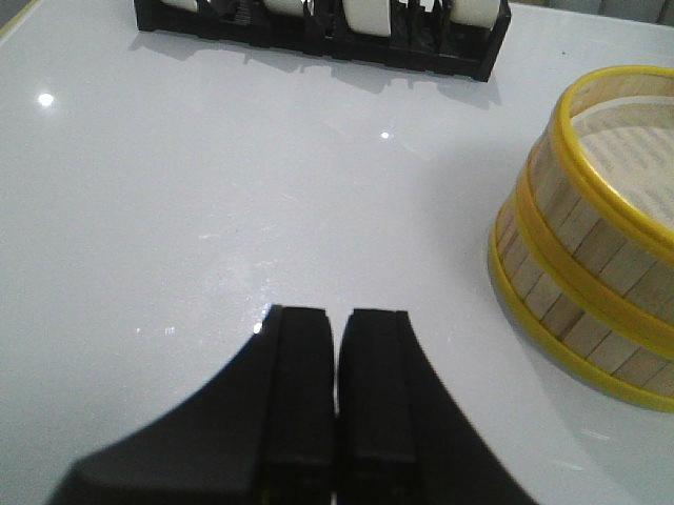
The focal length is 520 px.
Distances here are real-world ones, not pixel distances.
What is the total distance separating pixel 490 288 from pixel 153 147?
0.306 m

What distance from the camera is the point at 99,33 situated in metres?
0.565

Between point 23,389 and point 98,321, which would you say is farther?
point 98,321

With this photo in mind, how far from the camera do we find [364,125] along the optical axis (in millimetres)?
516

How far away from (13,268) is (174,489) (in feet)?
1.160

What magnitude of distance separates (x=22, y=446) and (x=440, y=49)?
1.738ft

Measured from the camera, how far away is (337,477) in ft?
0.265

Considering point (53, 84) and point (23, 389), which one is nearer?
point (23, 389)

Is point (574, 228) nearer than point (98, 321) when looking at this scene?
Yes

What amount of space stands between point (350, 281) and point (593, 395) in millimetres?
180

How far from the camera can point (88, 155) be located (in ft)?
1.430

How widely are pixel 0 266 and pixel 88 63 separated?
10.21 inches

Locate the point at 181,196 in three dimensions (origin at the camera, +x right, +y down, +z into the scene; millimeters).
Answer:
(-126, -27, 418)

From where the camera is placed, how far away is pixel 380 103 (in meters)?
0.547

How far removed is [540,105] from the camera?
584mm

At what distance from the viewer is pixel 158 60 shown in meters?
0.546

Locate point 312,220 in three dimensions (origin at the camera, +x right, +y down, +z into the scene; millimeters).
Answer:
(-21, -7, 420)

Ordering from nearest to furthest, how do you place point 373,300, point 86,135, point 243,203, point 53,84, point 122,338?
1. point 122,338
2. point 373,300
3. point 243,203
4. point 86,135
5. point 53,84

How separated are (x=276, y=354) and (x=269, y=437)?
0.84 inches

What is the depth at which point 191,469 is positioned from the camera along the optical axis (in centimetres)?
6.6

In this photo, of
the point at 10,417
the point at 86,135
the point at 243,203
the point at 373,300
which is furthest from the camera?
the point at 86,135

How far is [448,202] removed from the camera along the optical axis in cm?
45.6

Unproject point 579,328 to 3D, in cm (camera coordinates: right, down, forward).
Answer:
(15.5, 6.4, 33.3)
